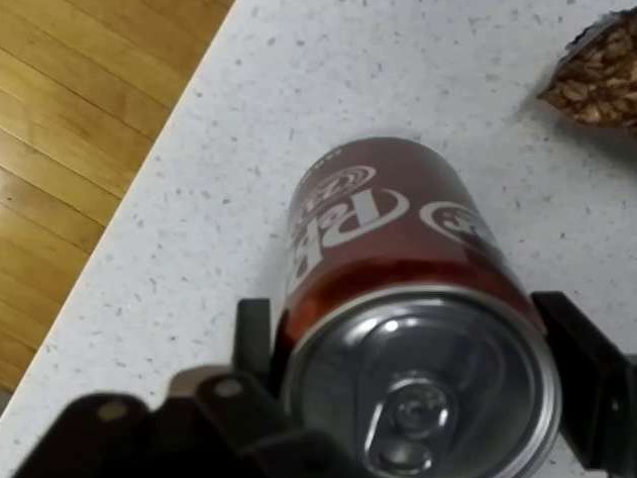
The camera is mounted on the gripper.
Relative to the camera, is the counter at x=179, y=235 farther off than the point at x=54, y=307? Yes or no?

no

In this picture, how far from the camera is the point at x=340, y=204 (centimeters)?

about 18.7 cm

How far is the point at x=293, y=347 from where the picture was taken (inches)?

about 5.8 in

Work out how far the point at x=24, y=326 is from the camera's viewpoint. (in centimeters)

about 129.6 cm

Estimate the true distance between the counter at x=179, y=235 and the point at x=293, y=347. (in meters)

about 0.120 m

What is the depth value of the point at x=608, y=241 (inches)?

about 10.0 in

